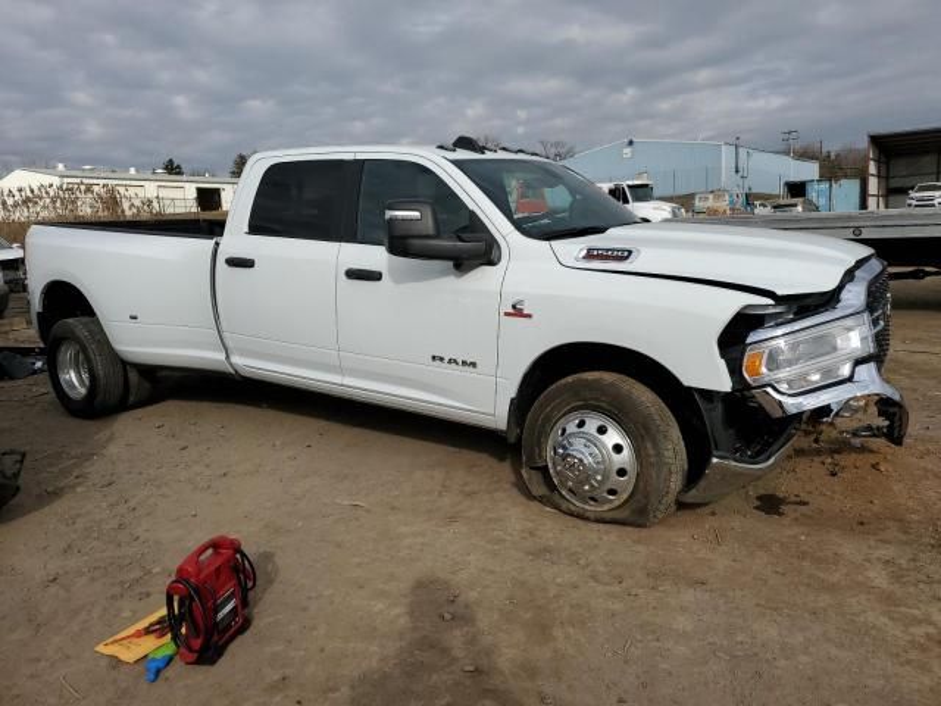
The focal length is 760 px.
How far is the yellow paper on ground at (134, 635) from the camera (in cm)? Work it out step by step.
Edges: (95, 651), (166, 609)
Real size ≈ 31.3 cm
Size in pixels = sqrt((166 - 95)^2 + (651 - 609)^2) = 82 px
Depth = focal length * real size / size in pixels = 760 * 31.3 / 82 = 290.1 cm
